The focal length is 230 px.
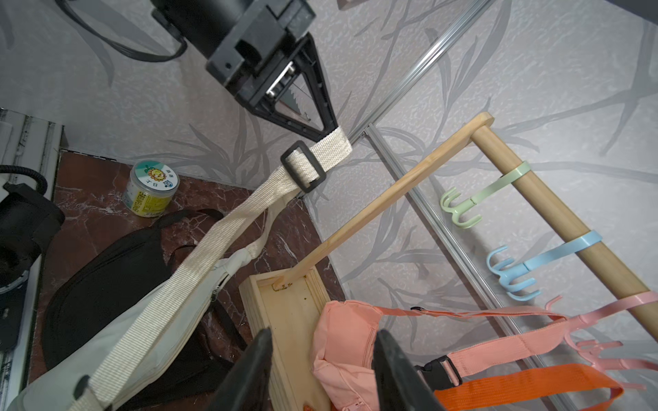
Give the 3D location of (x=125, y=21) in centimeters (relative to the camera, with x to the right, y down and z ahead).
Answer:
(-34.8, -30.9, 41.1)

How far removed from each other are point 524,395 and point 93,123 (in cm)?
92.0

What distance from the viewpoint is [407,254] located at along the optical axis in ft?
2.421

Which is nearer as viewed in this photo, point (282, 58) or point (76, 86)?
point (282, 58)

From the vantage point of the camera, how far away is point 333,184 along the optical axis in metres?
0.952

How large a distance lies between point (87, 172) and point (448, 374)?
747 millimetres

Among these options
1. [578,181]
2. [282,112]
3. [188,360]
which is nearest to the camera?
[282,112]

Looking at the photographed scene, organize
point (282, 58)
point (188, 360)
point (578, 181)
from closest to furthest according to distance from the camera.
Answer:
point (282, 58), point (188, 360), point (578, 181)

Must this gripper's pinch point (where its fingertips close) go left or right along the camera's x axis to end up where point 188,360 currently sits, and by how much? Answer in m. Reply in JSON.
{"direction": "left", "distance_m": 0.230}

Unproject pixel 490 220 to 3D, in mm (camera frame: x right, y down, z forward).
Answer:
(450, 34, 613)

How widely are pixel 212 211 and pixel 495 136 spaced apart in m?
0.629

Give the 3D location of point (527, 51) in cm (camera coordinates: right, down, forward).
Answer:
(53.0, -37.2, 59.3)

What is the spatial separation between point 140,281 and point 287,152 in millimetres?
412

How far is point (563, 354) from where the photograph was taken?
0.508 meters

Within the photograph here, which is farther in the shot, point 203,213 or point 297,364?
point 203,213

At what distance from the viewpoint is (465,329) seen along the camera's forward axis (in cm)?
62.4

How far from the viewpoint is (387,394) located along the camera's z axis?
0.262ft

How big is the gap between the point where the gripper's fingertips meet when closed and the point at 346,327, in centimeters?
53.7

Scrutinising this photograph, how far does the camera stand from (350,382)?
0.407m

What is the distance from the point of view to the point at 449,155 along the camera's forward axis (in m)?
0.414

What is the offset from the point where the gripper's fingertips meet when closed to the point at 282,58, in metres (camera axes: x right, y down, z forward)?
(-0.027, -0.144, 0.061)

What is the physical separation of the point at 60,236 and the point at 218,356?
332 mm

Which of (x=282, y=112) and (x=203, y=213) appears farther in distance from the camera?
(x=203, y=213)

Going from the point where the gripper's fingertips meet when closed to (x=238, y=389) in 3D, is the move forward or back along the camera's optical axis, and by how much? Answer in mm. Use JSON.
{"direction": "back", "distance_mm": 32}

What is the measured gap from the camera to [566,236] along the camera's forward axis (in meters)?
0.306

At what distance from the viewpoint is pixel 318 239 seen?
90.1 centimetres

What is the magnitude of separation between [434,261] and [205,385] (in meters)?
0.626
